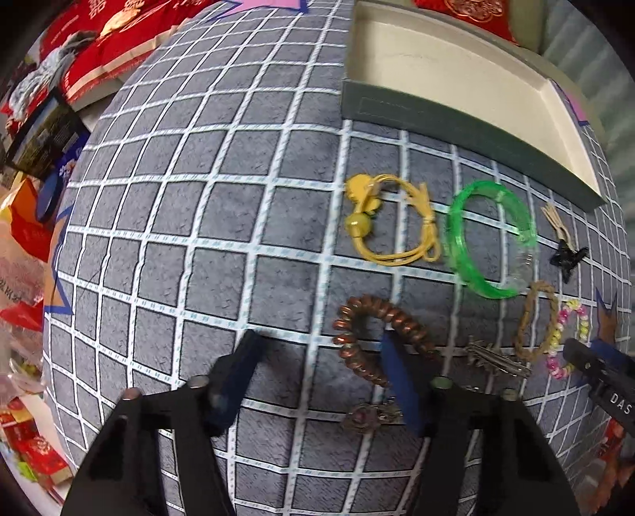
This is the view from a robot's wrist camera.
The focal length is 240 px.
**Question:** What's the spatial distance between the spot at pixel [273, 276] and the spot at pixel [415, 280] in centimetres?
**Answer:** 6.9 centimetres

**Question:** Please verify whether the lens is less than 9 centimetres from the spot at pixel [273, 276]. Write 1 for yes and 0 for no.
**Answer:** 0

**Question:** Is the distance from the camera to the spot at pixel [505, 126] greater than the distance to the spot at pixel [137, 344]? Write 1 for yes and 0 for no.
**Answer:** 1

